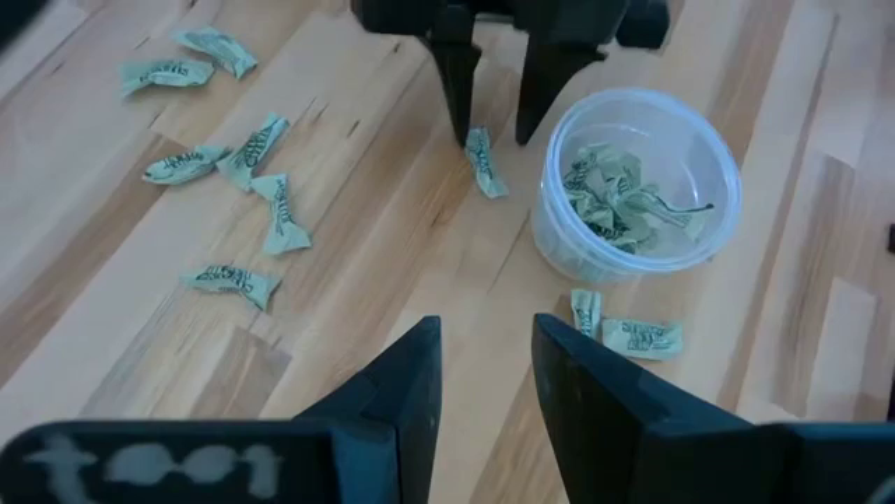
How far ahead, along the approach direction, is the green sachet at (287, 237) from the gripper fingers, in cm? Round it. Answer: Close to 17 cm.
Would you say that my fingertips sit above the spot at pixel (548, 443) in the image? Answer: Yes.
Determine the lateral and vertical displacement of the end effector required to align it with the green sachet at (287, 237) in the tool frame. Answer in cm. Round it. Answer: The gripper should go 11 cm left and 3 cm down.
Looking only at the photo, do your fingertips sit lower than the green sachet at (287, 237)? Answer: Yes.
